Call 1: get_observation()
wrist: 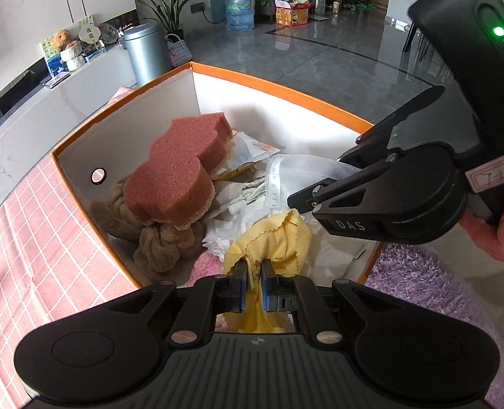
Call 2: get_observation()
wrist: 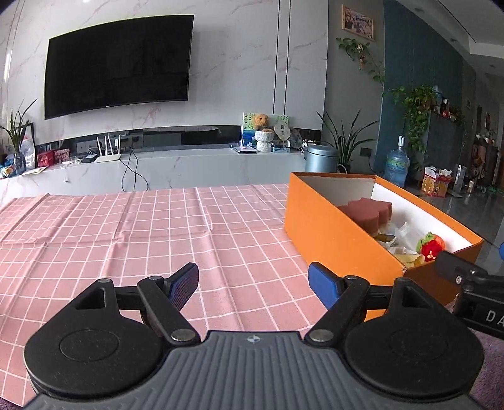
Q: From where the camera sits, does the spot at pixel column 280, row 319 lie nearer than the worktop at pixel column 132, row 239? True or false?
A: true
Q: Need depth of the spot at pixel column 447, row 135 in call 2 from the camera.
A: about 81.9 inches
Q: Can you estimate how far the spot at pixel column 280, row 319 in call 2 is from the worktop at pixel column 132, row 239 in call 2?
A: about 11.5 inches
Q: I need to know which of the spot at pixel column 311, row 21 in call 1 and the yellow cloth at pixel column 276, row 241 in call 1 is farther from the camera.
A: the spot at pixel column 311, row 21 in call 1
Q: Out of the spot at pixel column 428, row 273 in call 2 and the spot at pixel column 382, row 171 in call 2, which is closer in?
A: the spot at pixel column 428, row 273 in call 2
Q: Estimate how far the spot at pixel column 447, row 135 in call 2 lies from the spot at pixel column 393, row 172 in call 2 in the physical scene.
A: about 43.6 inches
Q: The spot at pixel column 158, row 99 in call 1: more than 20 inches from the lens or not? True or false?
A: false
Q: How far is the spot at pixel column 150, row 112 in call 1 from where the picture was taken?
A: about 10.7 inches
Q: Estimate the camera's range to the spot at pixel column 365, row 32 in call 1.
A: about 79.7 inches
